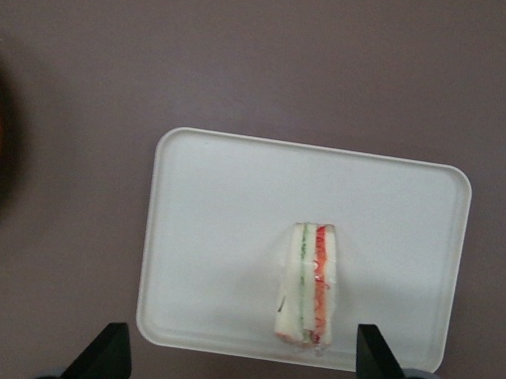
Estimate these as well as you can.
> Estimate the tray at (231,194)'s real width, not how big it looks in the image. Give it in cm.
Looks like 26.6 cm.
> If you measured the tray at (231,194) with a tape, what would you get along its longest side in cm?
38.3 cm end to end.
